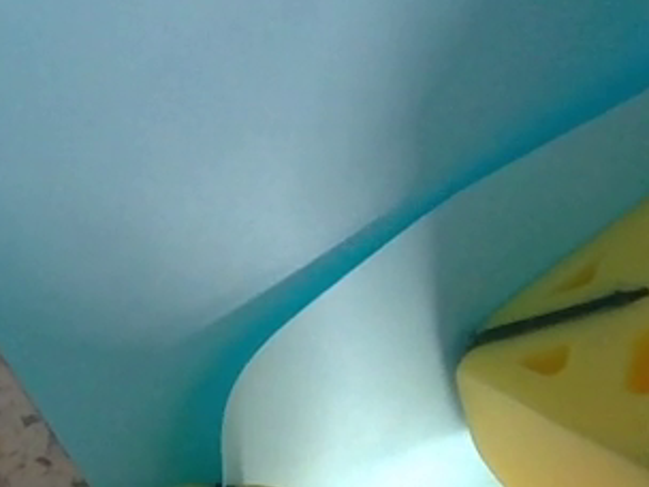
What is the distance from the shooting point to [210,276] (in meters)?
0.090

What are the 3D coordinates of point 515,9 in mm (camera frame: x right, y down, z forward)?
(22, -27, 98)

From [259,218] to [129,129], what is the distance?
0.017m

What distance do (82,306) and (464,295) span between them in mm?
45

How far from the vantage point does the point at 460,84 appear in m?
0.097

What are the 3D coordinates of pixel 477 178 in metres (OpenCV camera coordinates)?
(0.018, -0.008, 0.100)

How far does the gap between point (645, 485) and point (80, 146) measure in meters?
0.059

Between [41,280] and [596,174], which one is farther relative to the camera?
[596,174]

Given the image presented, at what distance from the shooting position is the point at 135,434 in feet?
0.295

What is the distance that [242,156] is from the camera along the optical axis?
0.290ft

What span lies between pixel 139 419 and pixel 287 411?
1.7 cm

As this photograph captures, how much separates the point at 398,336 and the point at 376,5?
0.038m

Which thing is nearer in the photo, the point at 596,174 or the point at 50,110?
the point at 50,110

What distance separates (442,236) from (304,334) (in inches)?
0.78

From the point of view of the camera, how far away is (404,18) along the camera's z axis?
0.093 m

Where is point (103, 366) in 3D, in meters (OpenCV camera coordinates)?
(-0.024, 0.013, 0.087)

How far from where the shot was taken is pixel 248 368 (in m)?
0.093

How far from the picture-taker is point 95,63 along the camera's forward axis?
0.265 ft

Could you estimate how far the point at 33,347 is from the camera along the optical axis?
8.4 centimetres

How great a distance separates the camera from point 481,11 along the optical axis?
9.6cm
